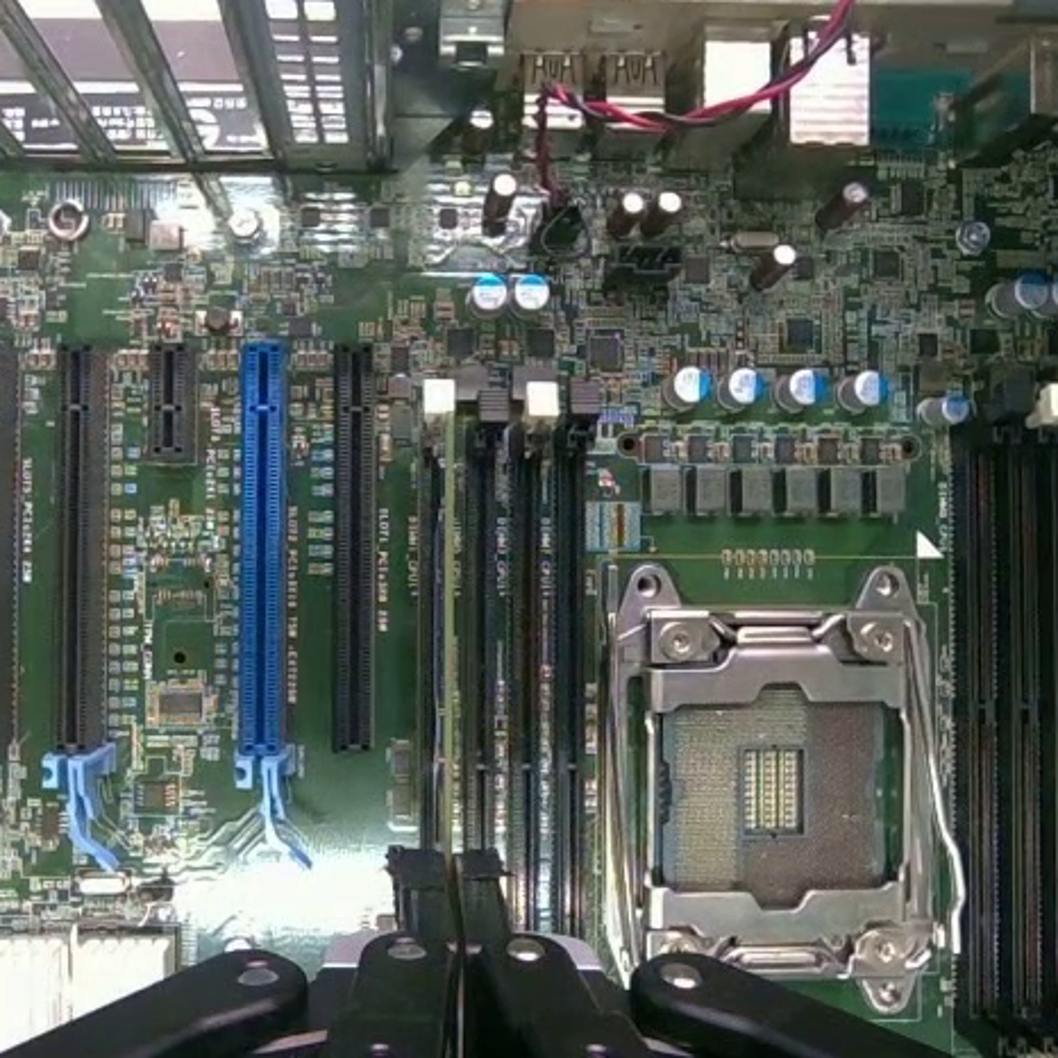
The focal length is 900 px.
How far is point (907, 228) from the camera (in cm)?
21.4
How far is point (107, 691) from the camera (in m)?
0.21
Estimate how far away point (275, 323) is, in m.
0.21
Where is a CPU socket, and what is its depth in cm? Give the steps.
Location: (770, 777)
Endpoints: (602, 785), (942, 790)
Span in the image = √((942 − 602)² + (790 − 785)²) = 340 px
True span ≈ 7.9 cm
Distance = focal length × true span ÷ span in the image = 900 × 7.9 ÷ 340 = 20.9 cm
